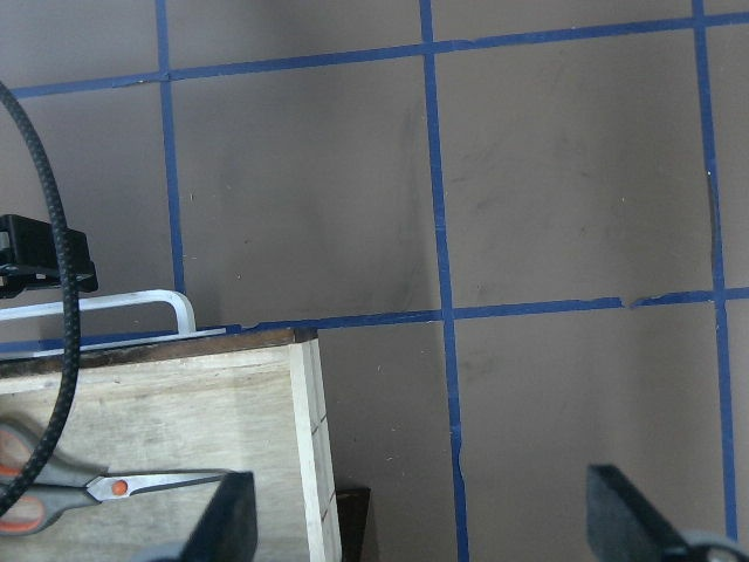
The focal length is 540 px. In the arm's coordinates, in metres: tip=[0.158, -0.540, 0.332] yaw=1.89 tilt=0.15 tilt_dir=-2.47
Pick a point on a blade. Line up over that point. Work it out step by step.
Blade: at (105, 488)
Where the gripper would land: (413, 360)
Offset right in the picture: about -0.221 m
Offset up in the picture: about -0.076 m
Picture right, in the arm's axes = (cos(yaw), sin(yaw)) = (cos(1.89), sin(1.89)) = (-0.314, 0.949)
Picture up, in the arm's axes = (-sin(yaw), cos(yaw)) = (-0.949, -0.314)
Move = offset right * picture right + offset up * picture up = -0.221 * (-0.314, 0.949) + (-0.076) * (-0.949, -0.314) = (0.142, -0.186) m
New position = tip + move = (0.158, -0.540) + (0.142, -0.186) = (0.300, -0.726) m
Distance to move = sqrt(0.142^2 + (-0.186)^2) = 0.234 m
Lined up before the move (within 0.02 m)? 0.234 >= 0.02, so no
